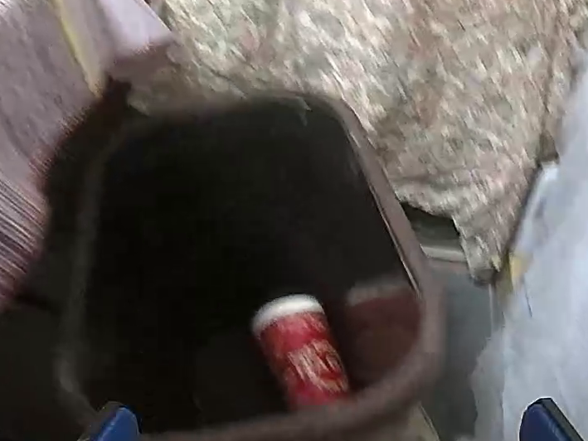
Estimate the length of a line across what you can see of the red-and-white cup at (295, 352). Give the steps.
Physical size ~ 7.0 cm
Opposite edges: (270, 363), (332, 339)
Size in pixels = sqrt((332 - 270)**2 + (363 - 339)**2) = 66 px
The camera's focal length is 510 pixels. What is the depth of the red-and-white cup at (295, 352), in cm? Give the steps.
Depth = focal length * physical size / size in pixels = 510 * 7.0 / 66 = 54.1 cm
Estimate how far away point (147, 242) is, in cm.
45.3
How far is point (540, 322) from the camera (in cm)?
42.0
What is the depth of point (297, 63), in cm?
66.0
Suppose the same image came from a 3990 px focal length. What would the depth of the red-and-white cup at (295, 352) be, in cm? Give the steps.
Depth = focal length * physical size / size in pixels = 3990 * 7.0 / 66 = 423.2 cm
